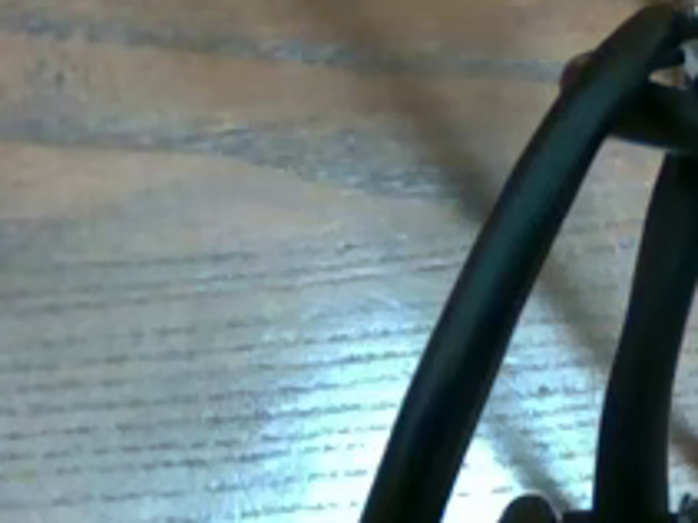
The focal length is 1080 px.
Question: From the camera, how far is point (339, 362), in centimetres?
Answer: 17.6

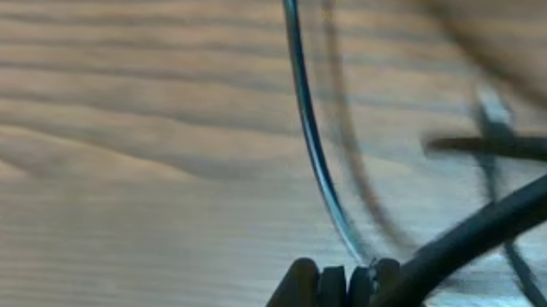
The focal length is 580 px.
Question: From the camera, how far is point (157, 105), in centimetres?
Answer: 23.2

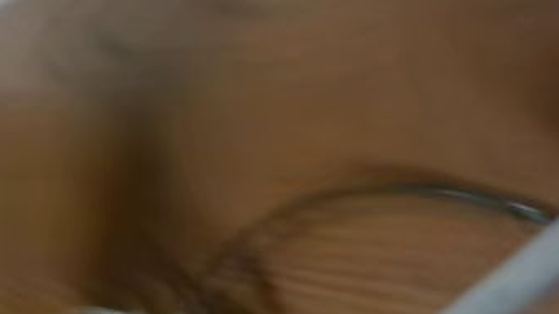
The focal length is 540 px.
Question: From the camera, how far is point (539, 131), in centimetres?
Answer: 19.8

